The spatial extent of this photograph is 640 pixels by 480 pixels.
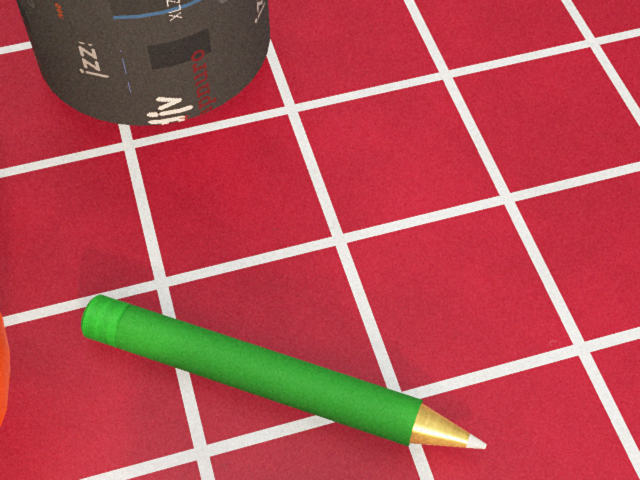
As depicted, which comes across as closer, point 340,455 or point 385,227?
point 340,455

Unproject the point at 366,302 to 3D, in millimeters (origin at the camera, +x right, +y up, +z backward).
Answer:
(13, -17, -269)

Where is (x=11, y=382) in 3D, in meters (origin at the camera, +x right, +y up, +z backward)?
(-0.080, -0.037, -0.256)

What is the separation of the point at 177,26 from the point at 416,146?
0.08 m

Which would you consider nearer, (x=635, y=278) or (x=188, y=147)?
(x=635, y=278)

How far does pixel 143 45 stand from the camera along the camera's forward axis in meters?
0.27

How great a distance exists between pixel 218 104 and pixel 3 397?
11.8 centimetres

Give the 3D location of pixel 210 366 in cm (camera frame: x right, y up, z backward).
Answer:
(-2.8, -3.2, -24.8)

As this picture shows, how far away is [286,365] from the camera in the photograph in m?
0.24

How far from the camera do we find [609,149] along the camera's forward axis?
0.982 feet

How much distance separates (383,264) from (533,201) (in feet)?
0.16

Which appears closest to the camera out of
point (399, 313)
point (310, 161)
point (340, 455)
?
point (340, 455)

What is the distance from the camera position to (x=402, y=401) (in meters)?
0.24

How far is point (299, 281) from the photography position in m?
0.27

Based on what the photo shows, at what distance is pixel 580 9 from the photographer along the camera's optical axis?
0.33 meters

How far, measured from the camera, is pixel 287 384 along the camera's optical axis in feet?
0.80

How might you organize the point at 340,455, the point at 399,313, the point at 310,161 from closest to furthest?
the point at 340,455
the point at 399,313
the point at 310,161

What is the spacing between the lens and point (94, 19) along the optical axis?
0.26 m

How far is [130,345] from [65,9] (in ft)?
0.30

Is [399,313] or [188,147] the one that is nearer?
[399,313]

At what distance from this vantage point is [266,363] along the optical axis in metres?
0.25

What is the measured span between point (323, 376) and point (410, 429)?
0.03 metres

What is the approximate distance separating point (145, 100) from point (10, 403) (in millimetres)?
94
